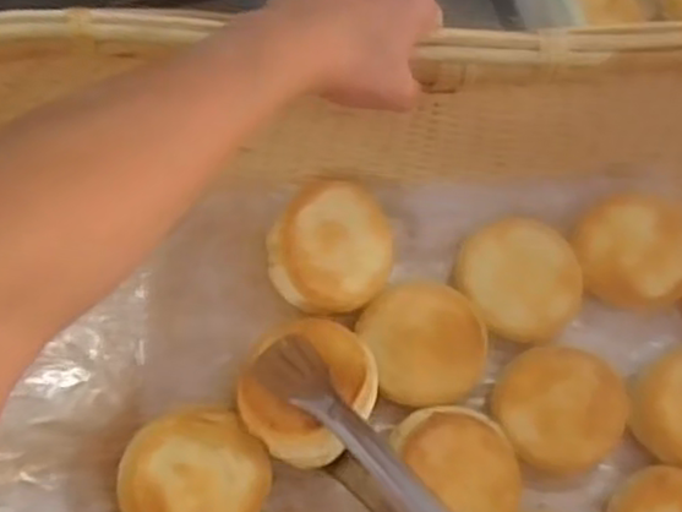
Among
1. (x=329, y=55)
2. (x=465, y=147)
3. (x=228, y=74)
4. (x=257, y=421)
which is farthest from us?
(x=465, y=147)

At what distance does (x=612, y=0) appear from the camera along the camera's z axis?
37.32 inches

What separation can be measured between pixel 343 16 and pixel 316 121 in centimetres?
13.5

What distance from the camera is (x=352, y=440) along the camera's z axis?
57.0 cm

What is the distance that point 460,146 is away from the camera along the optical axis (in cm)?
67.0

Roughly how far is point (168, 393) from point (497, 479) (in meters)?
0.26

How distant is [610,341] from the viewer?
0.71 m

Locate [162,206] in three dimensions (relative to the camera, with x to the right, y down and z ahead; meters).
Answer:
(-0.082, -0.023, 0.398)

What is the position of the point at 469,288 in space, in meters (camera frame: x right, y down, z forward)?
(0.104, 0.026, 0.686)

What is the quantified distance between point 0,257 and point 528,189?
1.545 ft

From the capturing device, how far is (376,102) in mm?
530

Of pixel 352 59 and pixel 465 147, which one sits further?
pixel 465 147

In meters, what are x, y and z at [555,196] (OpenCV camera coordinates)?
(0.179, -0.050, 0.706)

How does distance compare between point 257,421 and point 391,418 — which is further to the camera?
point 391,418

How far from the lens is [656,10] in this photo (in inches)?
38.97

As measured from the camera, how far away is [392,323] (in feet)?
2.14

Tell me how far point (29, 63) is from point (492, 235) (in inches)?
14.10

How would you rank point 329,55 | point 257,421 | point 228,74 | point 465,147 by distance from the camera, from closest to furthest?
point 228,74 < point 329,55 < point 257,421 < point 465,147

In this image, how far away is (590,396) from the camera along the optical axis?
2.115ft

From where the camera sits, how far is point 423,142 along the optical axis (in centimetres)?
67.1

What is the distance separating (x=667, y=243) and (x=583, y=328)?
4.05 inches

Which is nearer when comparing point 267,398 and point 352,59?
point 352,59

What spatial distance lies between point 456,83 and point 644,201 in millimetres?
204
